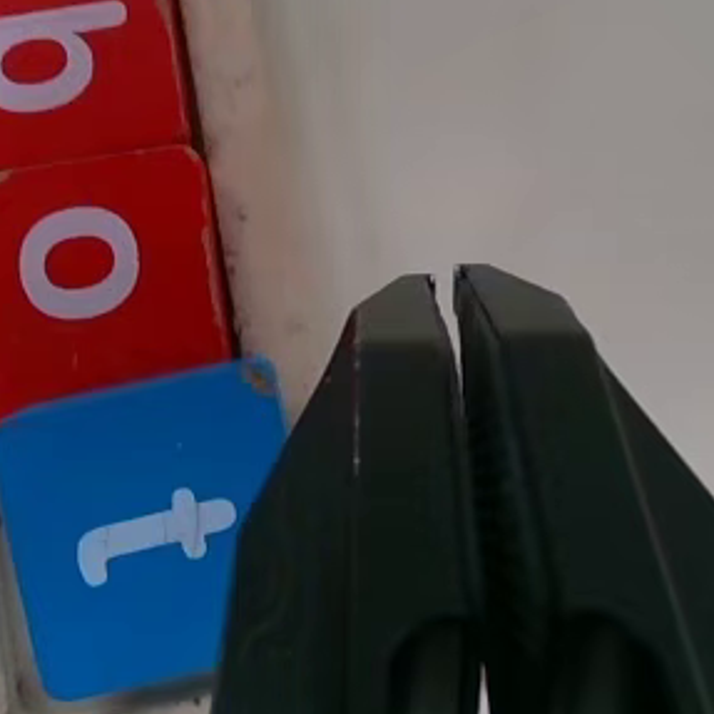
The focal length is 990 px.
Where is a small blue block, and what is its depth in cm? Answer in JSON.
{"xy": [125, 486], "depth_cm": 10.3}
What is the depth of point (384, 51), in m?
0.143
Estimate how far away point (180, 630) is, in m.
0.100
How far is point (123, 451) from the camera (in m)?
0.104
